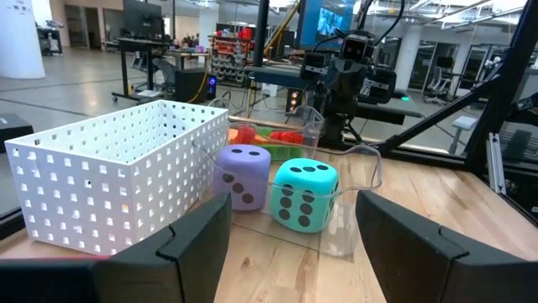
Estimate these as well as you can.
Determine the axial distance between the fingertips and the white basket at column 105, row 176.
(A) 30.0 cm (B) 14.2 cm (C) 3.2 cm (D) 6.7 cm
(B) 14.2 cm
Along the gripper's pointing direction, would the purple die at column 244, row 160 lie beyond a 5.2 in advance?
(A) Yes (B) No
(A) Yes
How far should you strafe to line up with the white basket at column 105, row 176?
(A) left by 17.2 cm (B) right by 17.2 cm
(A) left by 17.2 cm
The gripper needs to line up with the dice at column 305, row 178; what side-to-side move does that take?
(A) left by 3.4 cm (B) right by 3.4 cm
(B) right by 3.4 cm
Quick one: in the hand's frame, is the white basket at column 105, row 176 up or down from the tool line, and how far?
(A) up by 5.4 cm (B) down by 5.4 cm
(B) down by 5.4 cm
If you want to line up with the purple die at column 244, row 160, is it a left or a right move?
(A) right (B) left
(B) left
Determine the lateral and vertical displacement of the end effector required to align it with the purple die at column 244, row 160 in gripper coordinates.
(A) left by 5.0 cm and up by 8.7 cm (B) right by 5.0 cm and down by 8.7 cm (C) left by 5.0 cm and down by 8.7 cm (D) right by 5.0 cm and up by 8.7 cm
(C) left by 5.0 cm and down by 8.7 cm
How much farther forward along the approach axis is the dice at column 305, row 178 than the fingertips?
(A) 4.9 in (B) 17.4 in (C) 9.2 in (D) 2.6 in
(C) 9.2 in
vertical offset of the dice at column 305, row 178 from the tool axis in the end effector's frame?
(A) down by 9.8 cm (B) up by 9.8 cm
(A) down by 9.8 cm
